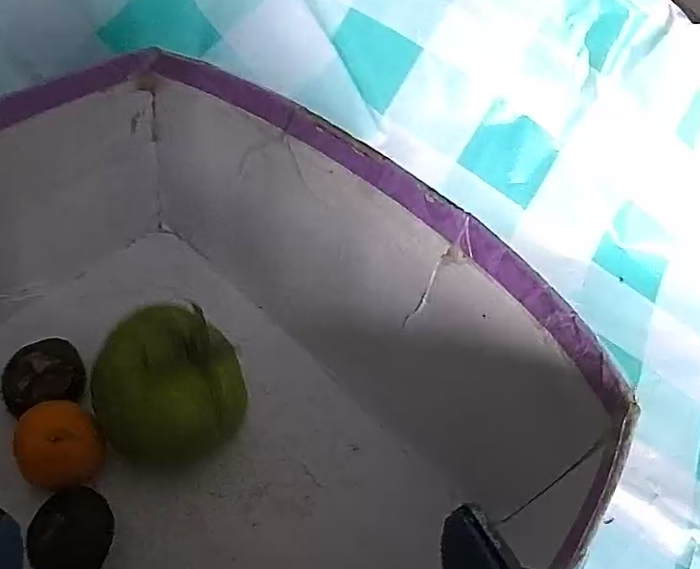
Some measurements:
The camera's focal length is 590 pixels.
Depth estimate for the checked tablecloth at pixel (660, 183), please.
14.4 inches
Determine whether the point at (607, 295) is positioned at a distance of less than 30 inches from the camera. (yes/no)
yes
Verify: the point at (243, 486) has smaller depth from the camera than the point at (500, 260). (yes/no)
no
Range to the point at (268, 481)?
9.6 inches
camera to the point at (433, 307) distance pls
8.9 inches
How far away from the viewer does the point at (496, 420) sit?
8.7 inches
